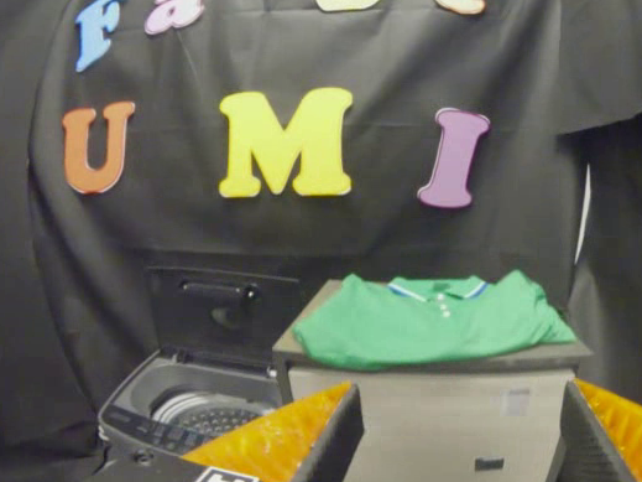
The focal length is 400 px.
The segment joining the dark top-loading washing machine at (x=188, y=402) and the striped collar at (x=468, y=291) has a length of 67.1cm.
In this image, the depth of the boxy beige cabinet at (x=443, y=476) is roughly 45.4cm.
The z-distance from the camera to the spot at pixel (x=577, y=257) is 86.8cm.
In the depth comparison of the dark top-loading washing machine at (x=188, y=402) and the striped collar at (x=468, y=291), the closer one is the striped collar.
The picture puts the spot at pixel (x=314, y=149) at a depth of 101.7cm.
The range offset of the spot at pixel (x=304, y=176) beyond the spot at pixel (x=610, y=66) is 44.6cm.
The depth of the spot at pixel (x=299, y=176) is 103.5cm.
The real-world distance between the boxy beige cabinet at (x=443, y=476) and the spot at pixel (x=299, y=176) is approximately 83.9cm.
